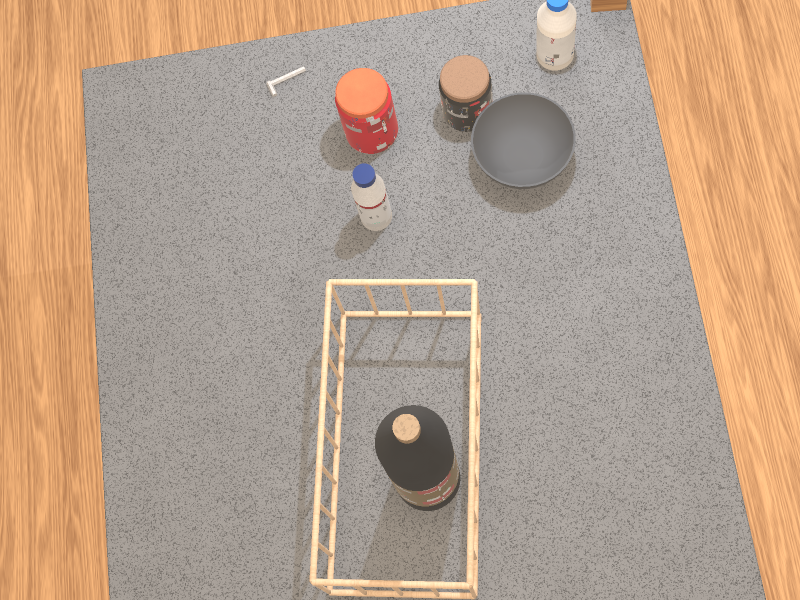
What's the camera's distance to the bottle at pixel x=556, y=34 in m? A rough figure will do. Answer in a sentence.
I'd estimate 1.7 m.
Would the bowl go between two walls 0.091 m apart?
No.
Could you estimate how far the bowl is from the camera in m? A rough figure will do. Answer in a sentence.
I'd estimate 1.8 m.
